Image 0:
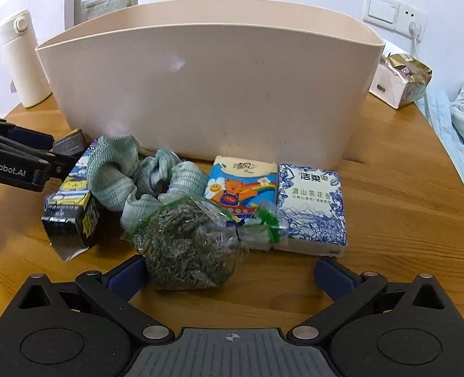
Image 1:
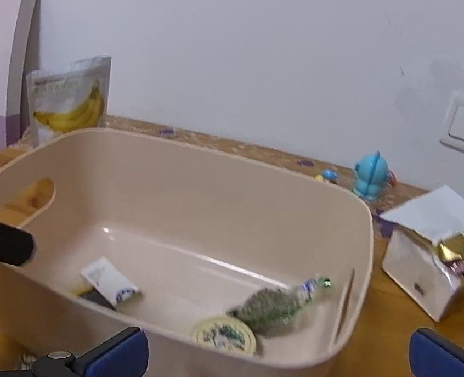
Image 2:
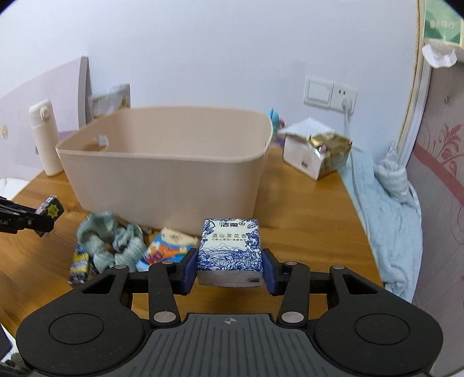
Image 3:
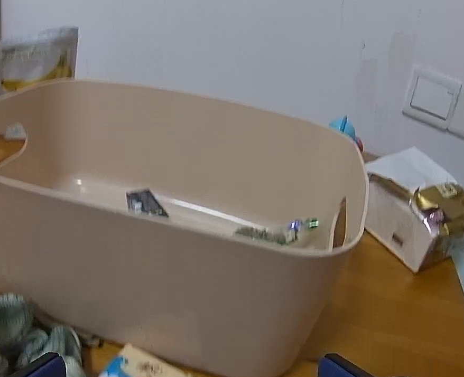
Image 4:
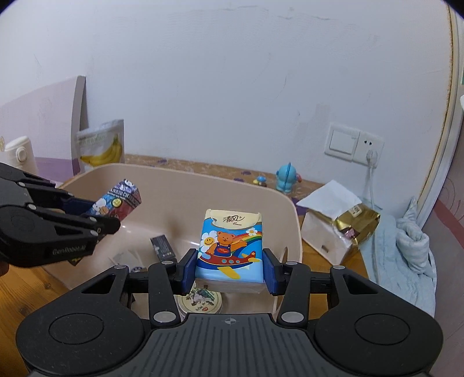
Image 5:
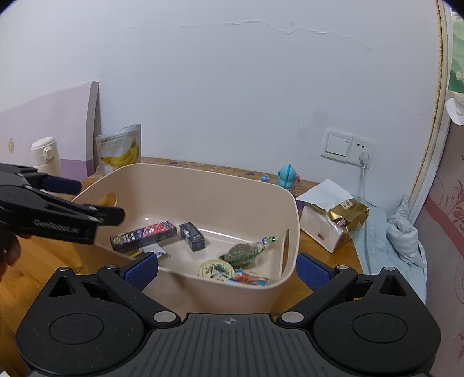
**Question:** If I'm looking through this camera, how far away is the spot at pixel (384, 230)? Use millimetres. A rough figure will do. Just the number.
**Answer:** 461

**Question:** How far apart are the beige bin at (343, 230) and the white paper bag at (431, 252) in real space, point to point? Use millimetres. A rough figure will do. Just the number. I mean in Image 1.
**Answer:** 111

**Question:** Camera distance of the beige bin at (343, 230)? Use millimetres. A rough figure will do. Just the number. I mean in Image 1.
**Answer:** 340

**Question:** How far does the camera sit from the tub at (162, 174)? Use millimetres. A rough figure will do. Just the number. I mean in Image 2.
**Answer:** 203

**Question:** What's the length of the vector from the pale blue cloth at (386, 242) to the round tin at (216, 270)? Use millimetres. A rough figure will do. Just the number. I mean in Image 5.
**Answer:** 481

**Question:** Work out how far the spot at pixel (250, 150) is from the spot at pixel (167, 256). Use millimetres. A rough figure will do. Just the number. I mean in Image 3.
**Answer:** 201

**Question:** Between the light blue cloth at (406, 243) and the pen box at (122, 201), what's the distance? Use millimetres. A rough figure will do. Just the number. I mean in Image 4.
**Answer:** 578

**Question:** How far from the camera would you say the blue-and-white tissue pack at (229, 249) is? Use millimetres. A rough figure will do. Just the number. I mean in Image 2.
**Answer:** 137

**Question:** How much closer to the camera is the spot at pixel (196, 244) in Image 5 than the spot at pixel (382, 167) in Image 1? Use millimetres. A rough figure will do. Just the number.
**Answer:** 204

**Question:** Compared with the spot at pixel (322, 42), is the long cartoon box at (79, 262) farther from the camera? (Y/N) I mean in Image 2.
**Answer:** N

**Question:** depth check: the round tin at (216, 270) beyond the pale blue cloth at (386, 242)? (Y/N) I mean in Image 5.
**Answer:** N

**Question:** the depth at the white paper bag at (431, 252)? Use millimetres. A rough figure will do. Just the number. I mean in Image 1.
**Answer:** 372

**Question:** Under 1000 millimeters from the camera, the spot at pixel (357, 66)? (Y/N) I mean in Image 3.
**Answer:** Y

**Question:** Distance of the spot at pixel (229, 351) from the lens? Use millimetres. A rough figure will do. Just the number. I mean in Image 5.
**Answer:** 45

